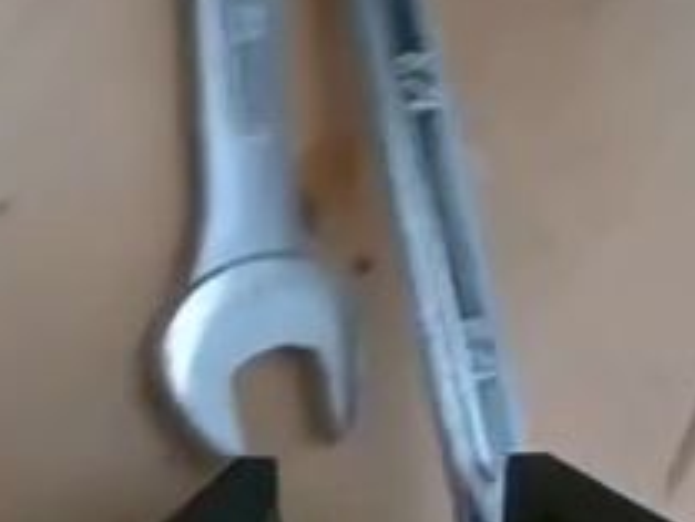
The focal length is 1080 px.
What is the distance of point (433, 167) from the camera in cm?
13.3

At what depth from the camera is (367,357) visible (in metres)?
0.127

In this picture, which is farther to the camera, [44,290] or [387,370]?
[387,370]

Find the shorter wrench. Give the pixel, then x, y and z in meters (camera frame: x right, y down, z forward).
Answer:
(224, 108), at (-0.014, -0.017, 0.120)

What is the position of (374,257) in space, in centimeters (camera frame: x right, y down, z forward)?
(0.3, 0.0, 12.9)

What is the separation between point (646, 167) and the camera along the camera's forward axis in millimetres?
161

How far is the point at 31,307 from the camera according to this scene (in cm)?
10.4

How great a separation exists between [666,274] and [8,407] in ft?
0.326

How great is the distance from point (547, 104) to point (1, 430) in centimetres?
8.6

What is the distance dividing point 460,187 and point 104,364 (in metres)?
0.051

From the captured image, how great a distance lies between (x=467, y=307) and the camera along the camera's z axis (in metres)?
0.134

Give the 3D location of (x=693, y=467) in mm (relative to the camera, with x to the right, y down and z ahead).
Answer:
(50, 30, 158)

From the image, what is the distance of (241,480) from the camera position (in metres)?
0.096

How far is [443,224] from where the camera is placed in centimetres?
13.3

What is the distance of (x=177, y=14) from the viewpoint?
4.65 inches

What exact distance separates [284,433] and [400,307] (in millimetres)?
22

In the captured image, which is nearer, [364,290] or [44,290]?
[44,290]

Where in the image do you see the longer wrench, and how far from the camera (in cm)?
[423,211], 13.2 cm
